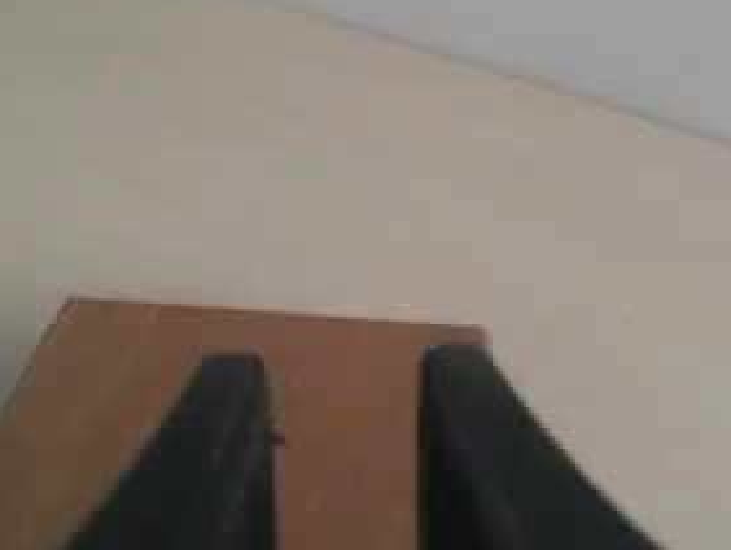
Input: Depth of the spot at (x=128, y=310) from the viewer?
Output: ~56.4 cm
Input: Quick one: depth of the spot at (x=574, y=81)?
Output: ~77.7 cm
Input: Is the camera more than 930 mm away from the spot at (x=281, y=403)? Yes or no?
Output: No
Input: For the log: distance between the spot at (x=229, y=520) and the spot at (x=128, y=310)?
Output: ~48.3 cm
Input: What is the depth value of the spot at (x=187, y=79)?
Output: ~86.1 cm
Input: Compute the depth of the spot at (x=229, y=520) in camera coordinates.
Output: ~9.1 cm
